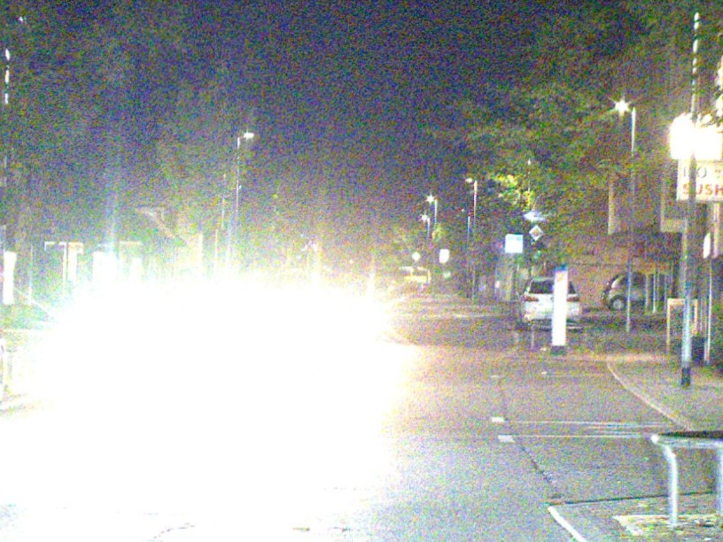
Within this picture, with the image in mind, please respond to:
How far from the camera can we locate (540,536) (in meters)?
19.1

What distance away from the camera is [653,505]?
2145 cm

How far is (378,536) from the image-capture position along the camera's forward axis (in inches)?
746

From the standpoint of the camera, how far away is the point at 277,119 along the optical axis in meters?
64.1

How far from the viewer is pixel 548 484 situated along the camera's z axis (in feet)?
78.8

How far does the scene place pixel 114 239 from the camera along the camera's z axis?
8006cm

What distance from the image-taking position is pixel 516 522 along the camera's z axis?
66.4 ft

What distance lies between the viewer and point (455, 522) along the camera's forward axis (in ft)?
66.4
